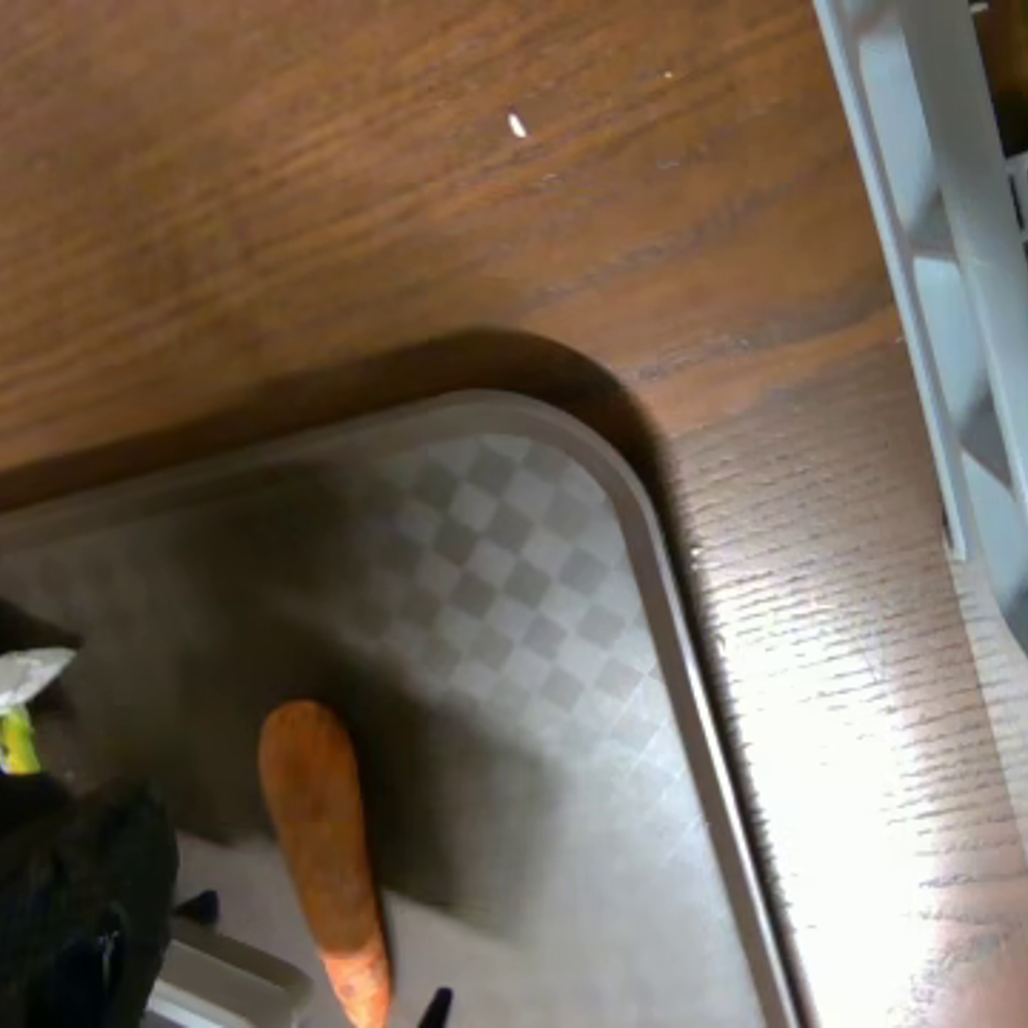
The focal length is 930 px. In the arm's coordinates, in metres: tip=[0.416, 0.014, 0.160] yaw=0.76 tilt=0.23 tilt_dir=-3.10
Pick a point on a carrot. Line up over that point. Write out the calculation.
Carrot: at (304, 755)
Going straight down, the gripper lands at: (715, 469)
Error right in the picture ≈ -0.121 m
Error up in the picture ≈ -0.090 m
Picture right, in the arm's axes = (cos(yaw), sin(yaw)) = (cos(0.76), sin(0.76)) = (0.725, 0.689)
Picture up, in the arm's axes = (-sin(yaw), cos(yaw)) = (-0.689, 0.725)
Move = error right · picture right + error up · picture up = -0.121 · (0.725, 0.689) + (-0.090) · (-0.689, 0.725) = (-0.026, -0.149) m
Target = tip + move = (0.416, 0.014) + (-0.026, -0.149) = (0.390, -0.135) m
Length of the move = √((-0.026)² + (-0.149)²) = 0.151 m
Already lined up (within 0.02 m)? 0.151 ≥ 0.02, so no
